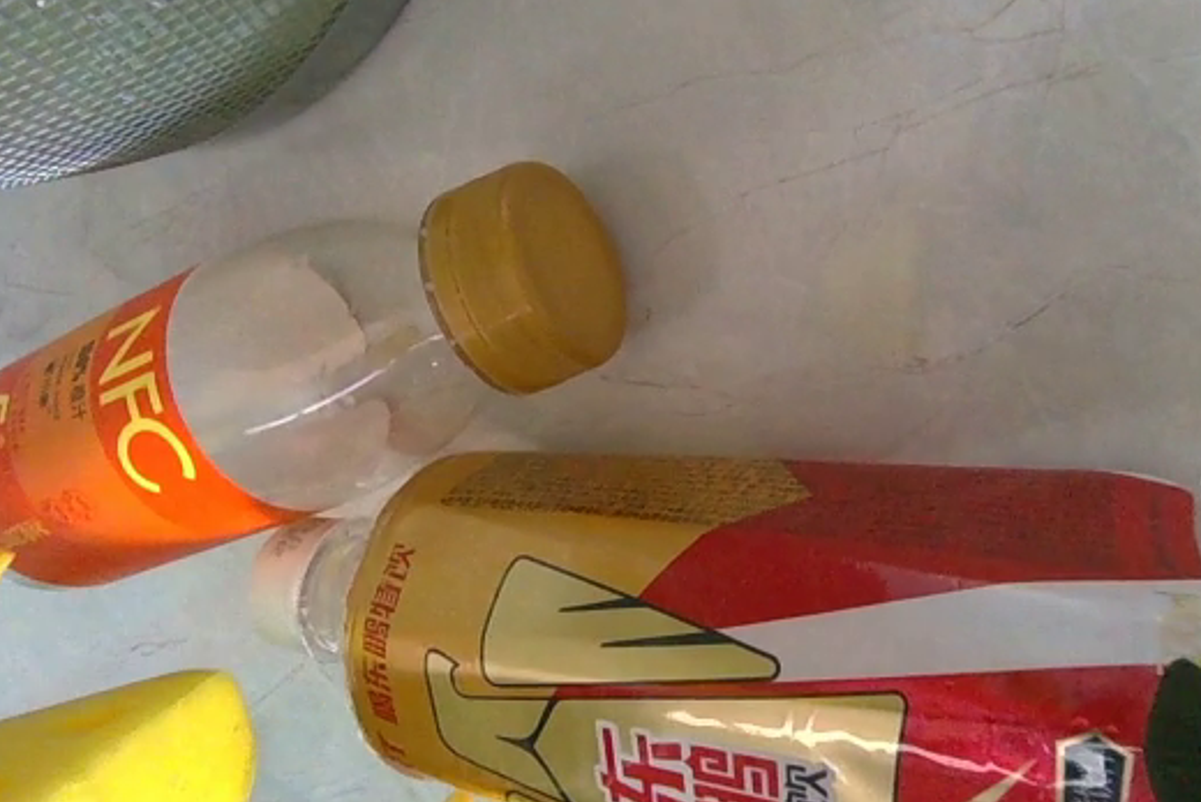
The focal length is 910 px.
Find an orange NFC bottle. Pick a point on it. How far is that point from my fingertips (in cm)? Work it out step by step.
Where the fingertips would meet: pixel (699, 713), depth ≈ 9.3 cm
Orange NFC bottle: pixel (287, 377), depth ≈ 17.6 cm
Ahead = object depth − fingertip depth = 17.6 − 9.3 = 8.3 cm
Right of the fingertips ≈ -7.9 cm
Down from the fingertips ≈ -3.4 cm
Total distance = √(ahead² + right² + down²) = √(8.3² + (-7.9)² + (-3.4)²) = 12.0 cm
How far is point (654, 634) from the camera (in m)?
0.13
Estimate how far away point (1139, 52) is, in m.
0.14
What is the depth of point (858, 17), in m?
0.16
